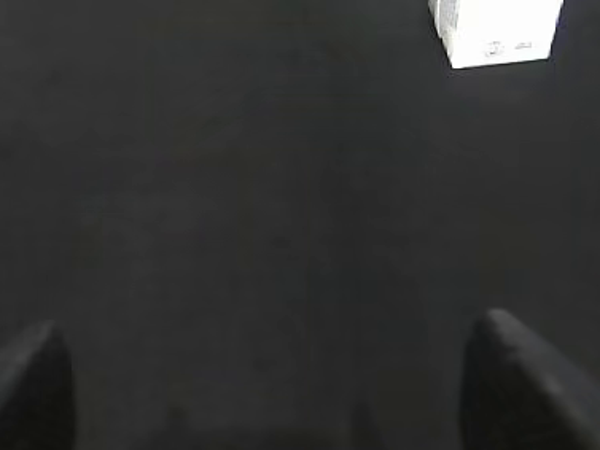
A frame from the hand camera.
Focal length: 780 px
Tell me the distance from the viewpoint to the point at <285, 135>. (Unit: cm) Approx. 35.6cm
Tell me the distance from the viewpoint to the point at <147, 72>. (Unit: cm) Approx. 38.4cm
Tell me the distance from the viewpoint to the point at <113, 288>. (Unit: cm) Approx. 31.7cm
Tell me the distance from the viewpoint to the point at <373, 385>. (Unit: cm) Approx. 28.8cm
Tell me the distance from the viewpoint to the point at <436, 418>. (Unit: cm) Approx. 28.0cm
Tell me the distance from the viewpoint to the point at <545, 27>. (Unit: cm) Approx. 36.0cm
